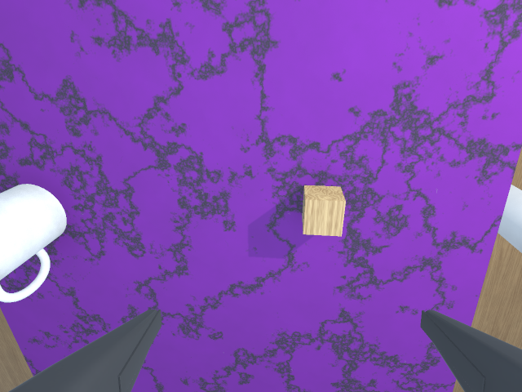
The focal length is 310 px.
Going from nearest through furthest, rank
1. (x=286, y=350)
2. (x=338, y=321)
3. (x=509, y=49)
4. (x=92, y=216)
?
(x=509, y=49) < (x=92, y=216) < (x=338, y=321) < (x=286, y=350)

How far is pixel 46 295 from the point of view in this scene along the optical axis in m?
0.459

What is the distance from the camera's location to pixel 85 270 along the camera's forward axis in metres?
0.432

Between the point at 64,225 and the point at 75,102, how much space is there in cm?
16.0

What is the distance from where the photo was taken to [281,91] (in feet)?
1.031

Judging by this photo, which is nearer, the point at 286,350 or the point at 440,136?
the point at 440,136

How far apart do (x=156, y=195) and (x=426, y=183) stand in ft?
1.003

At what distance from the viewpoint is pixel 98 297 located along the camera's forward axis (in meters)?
0.450

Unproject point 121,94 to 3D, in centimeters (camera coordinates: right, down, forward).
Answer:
(-14.7, -10.7, 33.1)

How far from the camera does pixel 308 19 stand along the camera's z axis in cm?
28.7

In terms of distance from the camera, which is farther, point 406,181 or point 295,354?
point 295,354

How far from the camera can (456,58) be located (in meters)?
0.288

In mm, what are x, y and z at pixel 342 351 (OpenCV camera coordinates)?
(116, 221, 445)

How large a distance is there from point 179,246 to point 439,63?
1.141 ft

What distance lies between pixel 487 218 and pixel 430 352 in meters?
0.208

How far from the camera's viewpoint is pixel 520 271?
1.045 m

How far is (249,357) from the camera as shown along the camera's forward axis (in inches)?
18.46
